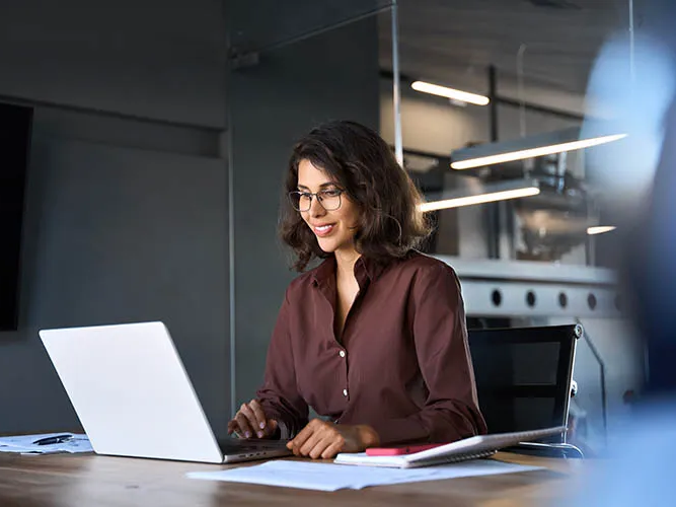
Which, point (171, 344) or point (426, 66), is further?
point (426, 66)

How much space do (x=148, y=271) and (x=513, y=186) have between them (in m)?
1.89

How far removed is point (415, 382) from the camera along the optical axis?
2.09 meters

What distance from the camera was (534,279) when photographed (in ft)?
13.3

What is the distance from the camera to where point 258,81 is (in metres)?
5.26

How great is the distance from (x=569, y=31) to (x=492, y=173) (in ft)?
2.26

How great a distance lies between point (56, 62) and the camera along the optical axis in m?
4.46

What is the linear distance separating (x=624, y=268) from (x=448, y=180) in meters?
3.21

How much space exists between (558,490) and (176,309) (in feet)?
12.7

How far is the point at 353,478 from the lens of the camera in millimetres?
1276

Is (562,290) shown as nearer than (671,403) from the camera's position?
No

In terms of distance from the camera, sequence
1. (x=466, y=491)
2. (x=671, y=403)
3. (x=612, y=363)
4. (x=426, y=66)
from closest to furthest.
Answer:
(x=671, y=403) → (x=466, y=491) → (x=612, y=363) → (x=426, y=66)

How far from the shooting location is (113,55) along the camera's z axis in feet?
15.4

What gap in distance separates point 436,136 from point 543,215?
0.66 m

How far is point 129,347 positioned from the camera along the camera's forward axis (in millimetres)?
1533

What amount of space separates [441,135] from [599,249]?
0.95 meters

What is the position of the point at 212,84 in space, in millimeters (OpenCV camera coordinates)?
(-695, -933, 5151)

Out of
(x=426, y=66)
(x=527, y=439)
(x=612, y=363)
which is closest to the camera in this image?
(x=527, y=439)

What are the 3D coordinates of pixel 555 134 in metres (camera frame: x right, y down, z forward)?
(0.93, -0.51, 3.99)

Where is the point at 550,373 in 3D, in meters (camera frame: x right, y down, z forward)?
(0.50, 0.28, 2.20)

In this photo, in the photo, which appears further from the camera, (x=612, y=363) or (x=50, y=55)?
(x=50, y=55)

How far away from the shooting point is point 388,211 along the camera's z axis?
218 centimetres

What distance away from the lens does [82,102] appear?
455cm
